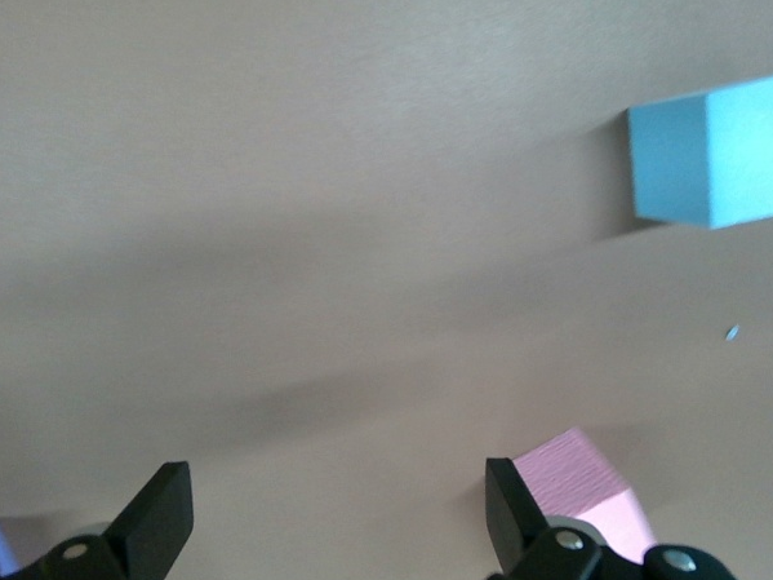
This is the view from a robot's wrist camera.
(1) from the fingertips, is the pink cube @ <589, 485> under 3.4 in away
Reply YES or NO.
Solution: NO.
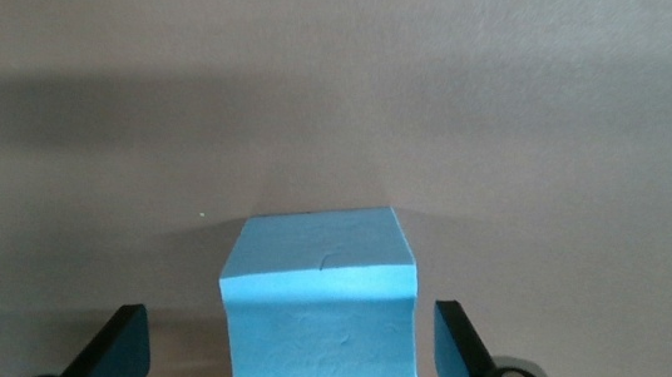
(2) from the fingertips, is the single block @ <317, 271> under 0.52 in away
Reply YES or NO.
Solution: NO.
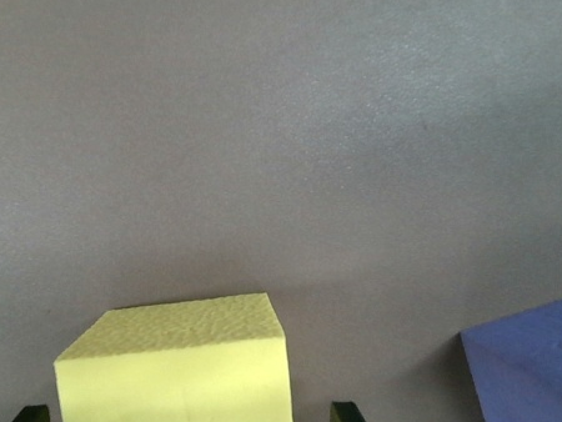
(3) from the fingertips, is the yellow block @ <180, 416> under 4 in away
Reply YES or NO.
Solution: YES.
